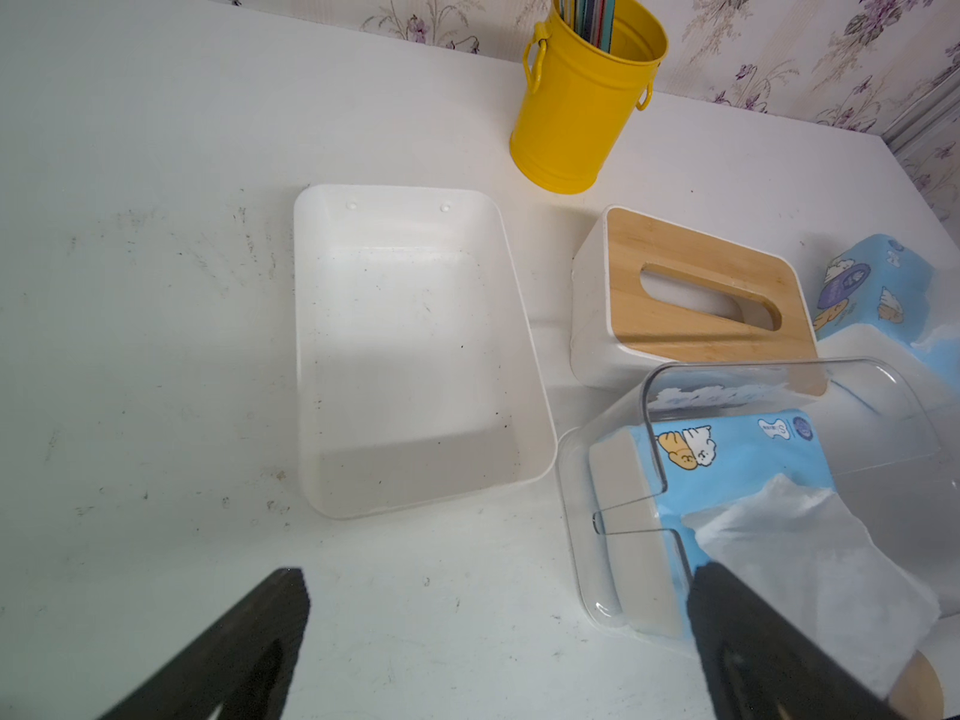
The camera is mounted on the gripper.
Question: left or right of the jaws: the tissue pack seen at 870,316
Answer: right

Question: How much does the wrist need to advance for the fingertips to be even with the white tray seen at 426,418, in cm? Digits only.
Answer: 15.1

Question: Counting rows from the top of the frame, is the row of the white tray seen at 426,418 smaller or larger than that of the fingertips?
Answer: smaller

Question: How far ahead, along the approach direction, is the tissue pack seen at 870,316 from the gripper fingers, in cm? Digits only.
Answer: 24.7

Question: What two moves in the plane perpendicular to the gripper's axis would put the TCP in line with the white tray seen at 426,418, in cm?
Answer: 4.8 to the left, then 6.2 down

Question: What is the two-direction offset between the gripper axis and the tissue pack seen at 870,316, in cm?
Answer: 30.5 to the right, then 3.5 down

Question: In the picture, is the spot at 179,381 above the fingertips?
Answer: yes

